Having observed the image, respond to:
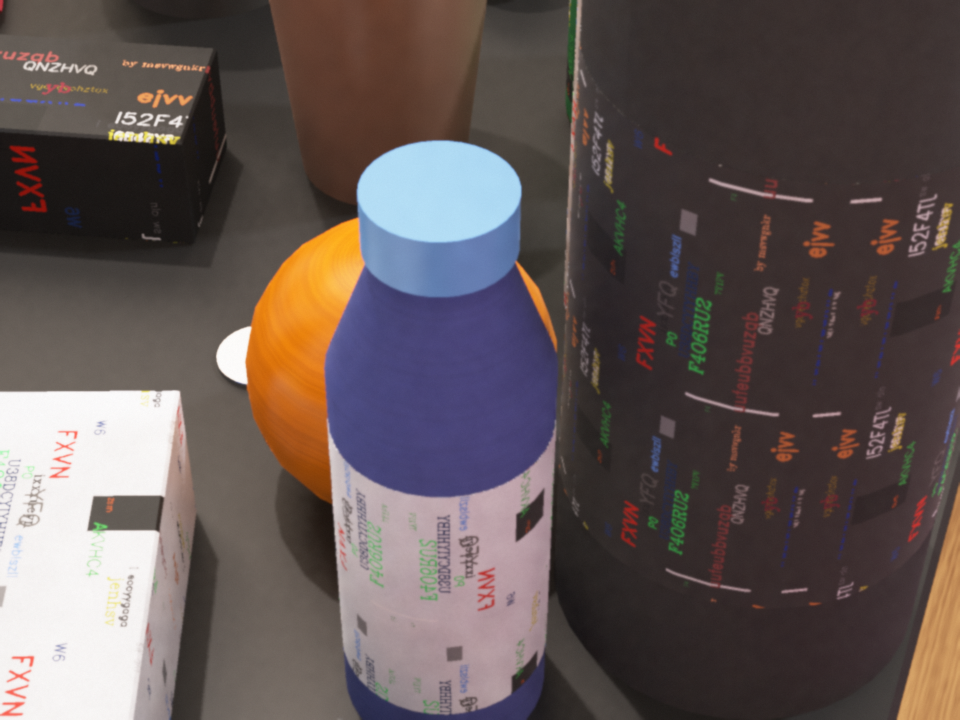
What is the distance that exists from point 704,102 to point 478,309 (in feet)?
0.190

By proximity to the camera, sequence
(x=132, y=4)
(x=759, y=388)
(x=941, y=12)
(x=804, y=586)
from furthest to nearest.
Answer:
(x=132, y=4) → (x=804, y=586) → (x=759, y=388) → (x=941, y=12)

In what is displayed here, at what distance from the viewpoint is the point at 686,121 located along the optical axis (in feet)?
1.087

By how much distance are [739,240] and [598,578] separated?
0.374 feet

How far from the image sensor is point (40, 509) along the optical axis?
0.423 metres

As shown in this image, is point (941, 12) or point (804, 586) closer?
point (941, 12)

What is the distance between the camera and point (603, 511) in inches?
16.28

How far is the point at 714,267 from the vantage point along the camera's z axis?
13.71 inches

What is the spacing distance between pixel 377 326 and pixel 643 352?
0.055 metres

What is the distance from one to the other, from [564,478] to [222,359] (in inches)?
5.08

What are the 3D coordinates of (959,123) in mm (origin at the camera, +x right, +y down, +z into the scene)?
(82, -41, 326)

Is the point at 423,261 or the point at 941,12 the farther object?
the point at 423,261

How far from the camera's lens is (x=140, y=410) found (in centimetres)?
44.6

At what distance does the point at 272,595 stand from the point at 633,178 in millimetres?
164

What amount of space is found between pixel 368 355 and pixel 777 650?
12.3cm

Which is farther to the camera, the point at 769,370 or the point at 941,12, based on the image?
the point at 769,370

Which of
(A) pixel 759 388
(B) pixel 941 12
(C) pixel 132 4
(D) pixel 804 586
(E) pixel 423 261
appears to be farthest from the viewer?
(C) pixel 132 4

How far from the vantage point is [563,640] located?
45.2 cm

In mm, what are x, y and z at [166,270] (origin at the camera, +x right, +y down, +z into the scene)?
(-91, -26, 550)

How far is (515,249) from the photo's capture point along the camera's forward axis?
0.350 m

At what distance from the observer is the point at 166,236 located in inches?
21.93

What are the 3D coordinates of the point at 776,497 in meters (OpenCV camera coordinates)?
(0.060, 0.028, 0.384)

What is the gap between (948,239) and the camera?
1.134ft
